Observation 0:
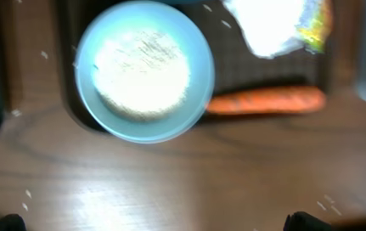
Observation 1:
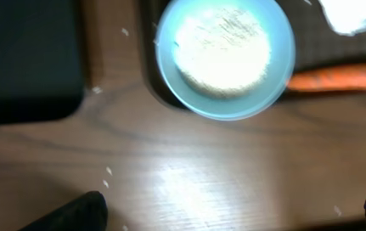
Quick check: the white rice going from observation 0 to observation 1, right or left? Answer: right
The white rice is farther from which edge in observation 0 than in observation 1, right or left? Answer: right
